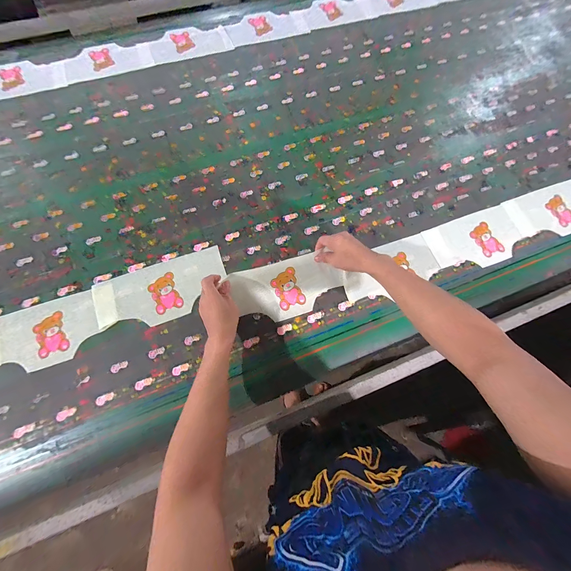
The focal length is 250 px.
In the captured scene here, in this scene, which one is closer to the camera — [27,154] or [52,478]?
[52,478]

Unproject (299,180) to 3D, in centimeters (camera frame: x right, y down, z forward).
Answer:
(3.7, -27.4, 66.0)

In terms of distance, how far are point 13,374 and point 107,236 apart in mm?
336

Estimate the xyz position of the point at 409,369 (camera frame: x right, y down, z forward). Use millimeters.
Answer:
(266, 181, 542)

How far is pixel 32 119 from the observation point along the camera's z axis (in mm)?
683

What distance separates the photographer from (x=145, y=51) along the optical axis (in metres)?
0.753

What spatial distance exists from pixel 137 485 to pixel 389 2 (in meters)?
1.516

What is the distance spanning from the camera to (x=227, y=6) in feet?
2.708

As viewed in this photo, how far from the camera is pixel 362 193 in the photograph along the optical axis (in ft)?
2.156

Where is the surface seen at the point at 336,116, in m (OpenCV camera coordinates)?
(0.146, -0.480, 0.718)

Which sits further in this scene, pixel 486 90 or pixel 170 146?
pixel 486 90

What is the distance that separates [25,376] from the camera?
0.516 metres

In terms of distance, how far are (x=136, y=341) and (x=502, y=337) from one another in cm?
65.0

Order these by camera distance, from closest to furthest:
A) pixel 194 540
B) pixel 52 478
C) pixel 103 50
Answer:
1. pixel 194 540
2. pixel 52 478
3. pixel 103 50

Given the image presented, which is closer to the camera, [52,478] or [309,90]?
[52,478]

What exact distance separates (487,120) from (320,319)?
776mm

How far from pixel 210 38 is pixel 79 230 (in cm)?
70.9

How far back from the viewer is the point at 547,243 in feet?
2.119

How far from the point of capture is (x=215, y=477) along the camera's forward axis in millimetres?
350

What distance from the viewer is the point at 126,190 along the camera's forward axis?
2.088ft

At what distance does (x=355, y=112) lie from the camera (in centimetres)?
72.2

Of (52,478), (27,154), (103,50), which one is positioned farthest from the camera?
(103,50)

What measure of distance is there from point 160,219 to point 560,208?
1031 mm
